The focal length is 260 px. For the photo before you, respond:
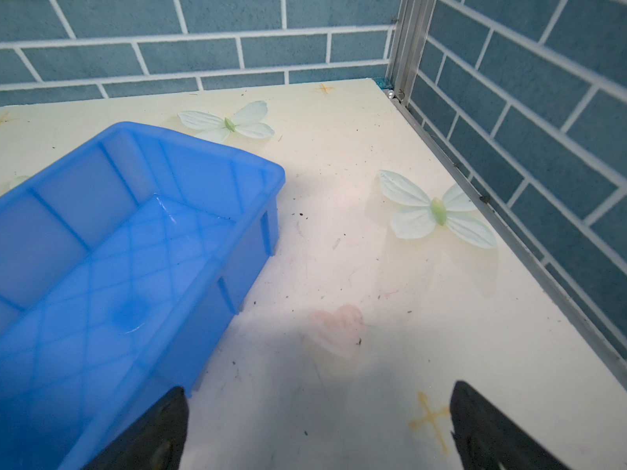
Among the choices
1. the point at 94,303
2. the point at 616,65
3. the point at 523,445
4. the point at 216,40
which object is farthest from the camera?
the point at 216,40

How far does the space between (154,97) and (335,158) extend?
0.828 feet

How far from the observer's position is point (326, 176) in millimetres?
265

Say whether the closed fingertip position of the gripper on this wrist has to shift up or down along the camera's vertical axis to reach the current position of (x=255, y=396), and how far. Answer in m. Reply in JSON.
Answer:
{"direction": "down", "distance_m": 0.031}

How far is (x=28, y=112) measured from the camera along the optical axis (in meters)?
0.31

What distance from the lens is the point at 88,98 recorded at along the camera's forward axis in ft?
1.17

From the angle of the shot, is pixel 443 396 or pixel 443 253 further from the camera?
pixel 443 253

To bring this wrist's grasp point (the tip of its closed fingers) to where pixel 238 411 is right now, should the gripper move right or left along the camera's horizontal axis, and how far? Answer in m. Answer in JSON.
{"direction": "left", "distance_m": 0.040}

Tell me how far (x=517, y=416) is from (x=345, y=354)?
99 mm

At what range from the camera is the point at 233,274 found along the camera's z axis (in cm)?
14.6

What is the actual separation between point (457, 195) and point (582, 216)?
0.322 feet

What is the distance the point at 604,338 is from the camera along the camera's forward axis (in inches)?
8.85

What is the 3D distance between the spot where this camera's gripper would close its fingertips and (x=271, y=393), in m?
0.06

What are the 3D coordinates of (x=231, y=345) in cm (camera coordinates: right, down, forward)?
(-5.0, 6.3, 16.0)

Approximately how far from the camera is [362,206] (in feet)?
0.79

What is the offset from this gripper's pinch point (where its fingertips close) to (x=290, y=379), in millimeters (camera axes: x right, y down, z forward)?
(-13, 25, 56)

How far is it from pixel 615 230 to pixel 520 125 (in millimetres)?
120

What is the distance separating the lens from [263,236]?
0.17m

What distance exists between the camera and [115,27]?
0.32 m

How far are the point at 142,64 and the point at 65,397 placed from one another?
14.47 inches

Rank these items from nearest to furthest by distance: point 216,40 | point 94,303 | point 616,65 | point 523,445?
point 523,445 < point 94,303 < point 616,65 < point 216,40

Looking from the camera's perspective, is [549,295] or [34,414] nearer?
[34,414]

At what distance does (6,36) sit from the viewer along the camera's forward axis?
29.8 centimetres

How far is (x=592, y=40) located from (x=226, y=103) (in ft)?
1.15

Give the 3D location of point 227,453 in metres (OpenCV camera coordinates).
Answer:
(-0.043, 0.101, 0.127)

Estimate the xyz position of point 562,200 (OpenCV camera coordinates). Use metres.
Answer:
(0.225, -0.029, 0.243)
